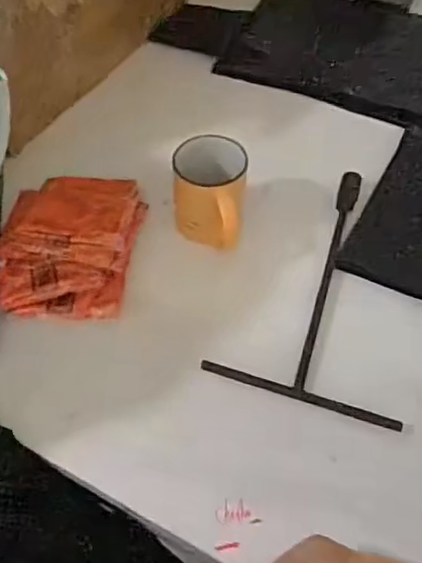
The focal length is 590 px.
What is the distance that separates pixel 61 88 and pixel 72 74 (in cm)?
2.5

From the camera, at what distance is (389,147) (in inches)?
29.58

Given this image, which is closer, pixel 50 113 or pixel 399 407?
pixel 399 407

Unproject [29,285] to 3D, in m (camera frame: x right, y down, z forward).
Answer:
(-0.193, 0.002, 0.603)

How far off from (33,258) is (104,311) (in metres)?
0.10

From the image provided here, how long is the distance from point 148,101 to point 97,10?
0.14 m

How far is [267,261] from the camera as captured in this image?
2.201ft

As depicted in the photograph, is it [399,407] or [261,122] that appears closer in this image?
[399,407]

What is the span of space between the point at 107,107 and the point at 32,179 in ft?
0.52

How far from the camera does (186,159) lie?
0.63 metres

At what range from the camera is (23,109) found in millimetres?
727

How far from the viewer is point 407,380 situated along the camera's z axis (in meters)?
0.59

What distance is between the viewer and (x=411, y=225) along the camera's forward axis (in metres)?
0.68

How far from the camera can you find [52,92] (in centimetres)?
75.8

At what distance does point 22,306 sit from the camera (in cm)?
60.0

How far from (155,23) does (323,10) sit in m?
0.26

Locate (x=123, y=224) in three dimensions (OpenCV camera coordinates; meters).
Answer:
(-0.098, -0.063, 0.628)

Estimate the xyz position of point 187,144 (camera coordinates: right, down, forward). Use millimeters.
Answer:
(-29, -150, 633)

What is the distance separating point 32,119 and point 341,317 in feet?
1.51

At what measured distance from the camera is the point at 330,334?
0.62m
